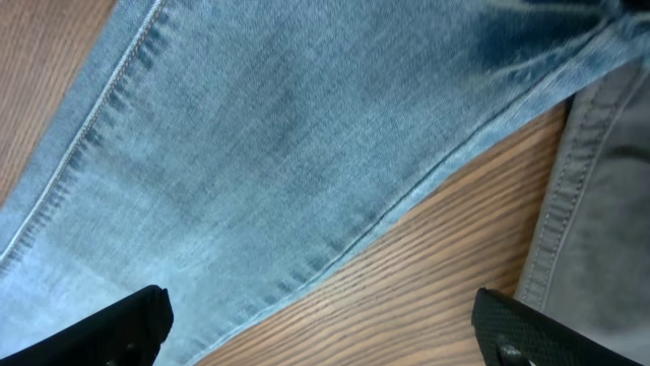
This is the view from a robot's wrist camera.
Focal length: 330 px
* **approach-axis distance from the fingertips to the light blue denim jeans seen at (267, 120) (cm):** 7
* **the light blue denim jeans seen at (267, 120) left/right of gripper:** left
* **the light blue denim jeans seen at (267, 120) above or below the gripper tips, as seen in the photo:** above
